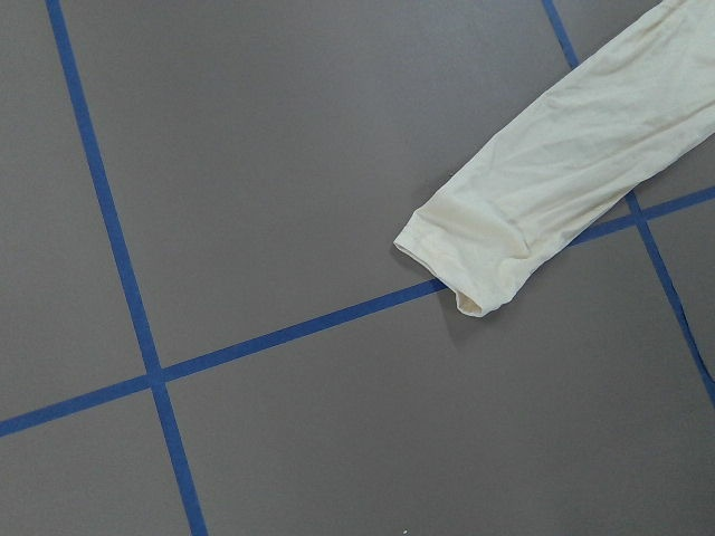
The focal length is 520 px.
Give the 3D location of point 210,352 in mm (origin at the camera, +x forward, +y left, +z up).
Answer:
(369, 105, -58)

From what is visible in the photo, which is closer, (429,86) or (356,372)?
(356,372)

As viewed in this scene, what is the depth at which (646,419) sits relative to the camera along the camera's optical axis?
0.40m

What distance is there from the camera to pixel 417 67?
1.414ft

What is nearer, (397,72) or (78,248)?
(78,248)

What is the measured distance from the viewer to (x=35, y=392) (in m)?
0.35

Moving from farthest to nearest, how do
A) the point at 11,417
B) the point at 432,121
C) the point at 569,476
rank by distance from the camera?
the point at 432,121 → the point at 569,476 → the point at 11,417

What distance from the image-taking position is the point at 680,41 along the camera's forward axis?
0.47m

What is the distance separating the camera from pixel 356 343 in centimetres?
38.3

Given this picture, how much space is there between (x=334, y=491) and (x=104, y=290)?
21.5 cm

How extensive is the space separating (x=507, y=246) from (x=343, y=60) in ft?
0.66

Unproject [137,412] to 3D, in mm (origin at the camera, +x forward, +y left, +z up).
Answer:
(356, 151, -97)

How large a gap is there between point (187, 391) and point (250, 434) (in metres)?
0.05

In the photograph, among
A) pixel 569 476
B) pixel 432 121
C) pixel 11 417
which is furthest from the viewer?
pixel 432 121

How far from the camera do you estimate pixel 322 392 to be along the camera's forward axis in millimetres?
374

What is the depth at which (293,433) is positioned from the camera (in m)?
0.37

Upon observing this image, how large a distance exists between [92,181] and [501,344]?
12.91 inches

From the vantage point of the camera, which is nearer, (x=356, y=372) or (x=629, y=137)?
(x=356, y=372)

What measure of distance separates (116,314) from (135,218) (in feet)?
0.23

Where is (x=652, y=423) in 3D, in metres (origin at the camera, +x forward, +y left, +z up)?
(0.401, -0.228, -0.118)

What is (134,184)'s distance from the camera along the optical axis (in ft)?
1.26

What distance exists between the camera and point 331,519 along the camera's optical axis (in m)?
0.36

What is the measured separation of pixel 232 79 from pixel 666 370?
1.351 ft
